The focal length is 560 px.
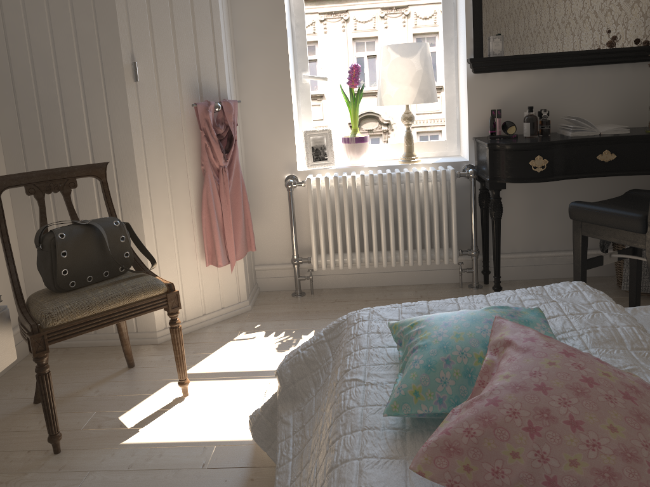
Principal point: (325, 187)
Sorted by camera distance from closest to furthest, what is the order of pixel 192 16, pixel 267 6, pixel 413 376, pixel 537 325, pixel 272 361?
pixel 413 376 → pixel 537 325 → pixel 272 361 → pixel 192 16 → pixel 267 6

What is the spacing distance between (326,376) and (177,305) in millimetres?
848

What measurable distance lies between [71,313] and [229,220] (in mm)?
1033

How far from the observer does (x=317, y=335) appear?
5.35 feet

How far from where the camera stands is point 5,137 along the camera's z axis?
2.54 metres

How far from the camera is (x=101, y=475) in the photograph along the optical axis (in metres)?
1.73

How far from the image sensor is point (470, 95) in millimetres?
3019

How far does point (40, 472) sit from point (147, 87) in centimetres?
156

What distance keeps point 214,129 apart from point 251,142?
0.41 meters

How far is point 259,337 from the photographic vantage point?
2.64 meters

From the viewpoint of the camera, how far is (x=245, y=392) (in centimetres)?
216

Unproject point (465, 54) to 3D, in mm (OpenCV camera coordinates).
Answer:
(754, -714, 3006)

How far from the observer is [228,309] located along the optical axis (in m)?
2.90

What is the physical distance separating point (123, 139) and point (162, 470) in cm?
140

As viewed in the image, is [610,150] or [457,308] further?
[610,150]

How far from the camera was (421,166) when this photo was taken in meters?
3.10

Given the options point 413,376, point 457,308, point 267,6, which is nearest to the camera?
point 413,376

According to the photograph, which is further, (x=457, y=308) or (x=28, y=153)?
(x=28, y=153)

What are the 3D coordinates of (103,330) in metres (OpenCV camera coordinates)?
(-1.06, 0.68, 2.67)

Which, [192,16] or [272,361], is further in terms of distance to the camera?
[192,16]

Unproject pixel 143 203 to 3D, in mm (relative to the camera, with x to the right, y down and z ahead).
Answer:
(-831, 74, 2560)

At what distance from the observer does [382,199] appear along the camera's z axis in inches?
117

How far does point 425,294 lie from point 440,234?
351 mm
